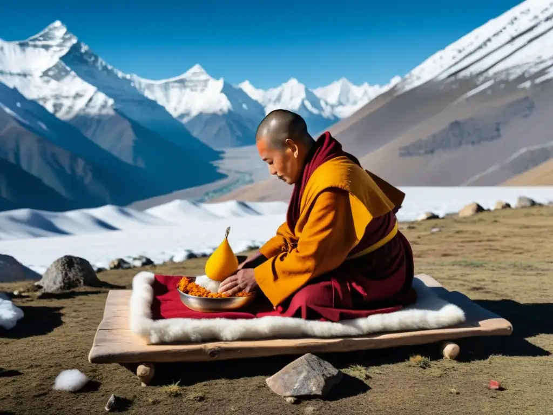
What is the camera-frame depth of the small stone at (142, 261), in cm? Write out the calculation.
Edges: (131, 263), (152, 260)
True span across the line of sight ≈ 33.8 cm
Span in the image = √((152 − 131)² + (263 − 260)²) = 21 px
Focal length ≈ 550 px
Depth = focal length × true span ÷ span in the image = 550 × 33.8 ÷ 21 = 885.2 cm
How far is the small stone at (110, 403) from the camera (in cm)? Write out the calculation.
Edges: (114, 394), (106, 411)
True span across the line of sight ≈ 10.1 cm
Span in the image = √((114 − 106)² + (411 − 394)²) = 19 px
Depth = focal length × true span ÷ span in the image = 550 × 10.1 ÷ 19 = 292.4 cm
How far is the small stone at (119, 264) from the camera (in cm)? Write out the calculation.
Edges: (108, 267), (132, 266)
True span across the line of sight ≈ 38.6 cm
Span in the image = √((132 − 108)² + (267 − 266)²) = 24 px
Depth = focal length × true span ÷ span in the image = 550 × 38.6 ÷ 24 = 884.6 cm
